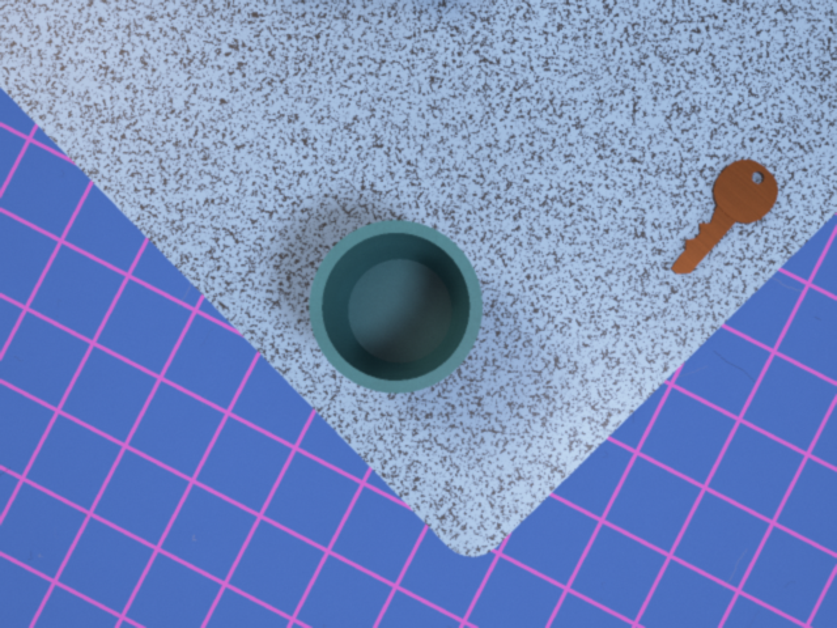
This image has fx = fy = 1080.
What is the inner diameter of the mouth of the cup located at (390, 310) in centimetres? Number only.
4
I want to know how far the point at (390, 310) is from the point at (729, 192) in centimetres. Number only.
12
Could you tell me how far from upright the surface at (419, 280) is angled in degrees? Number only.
90
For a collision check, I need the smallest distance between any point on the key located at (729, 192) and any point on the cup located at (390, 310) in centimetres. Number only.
7
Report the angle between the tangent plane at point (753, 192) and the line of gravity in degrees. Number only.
90
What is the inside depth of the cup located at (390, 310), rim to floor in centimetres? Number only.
5
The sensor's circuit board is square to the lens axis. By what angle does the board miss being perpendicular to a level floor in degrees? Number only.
89
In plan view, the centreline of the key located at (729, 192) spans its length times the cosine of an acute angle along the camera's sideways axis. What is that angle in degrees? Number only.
48
